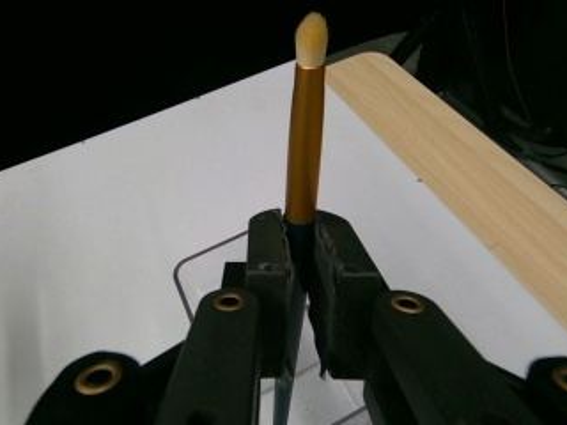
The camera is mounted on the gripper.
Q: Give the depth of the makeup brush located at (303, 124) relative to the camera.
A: 84 millimeters
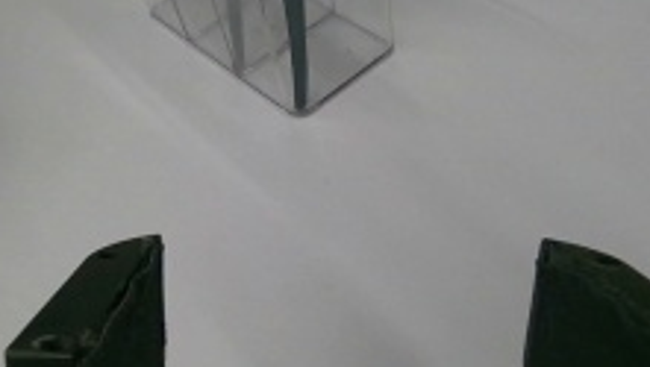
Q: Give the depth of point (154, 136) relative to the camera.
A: 283 millimeters
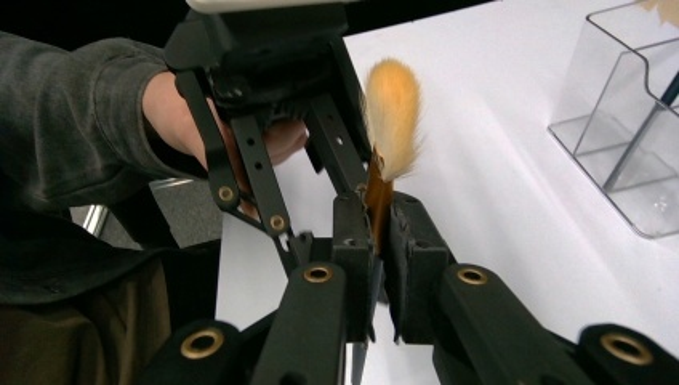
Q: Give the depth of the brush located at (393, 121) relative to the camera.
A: 76 millimeters
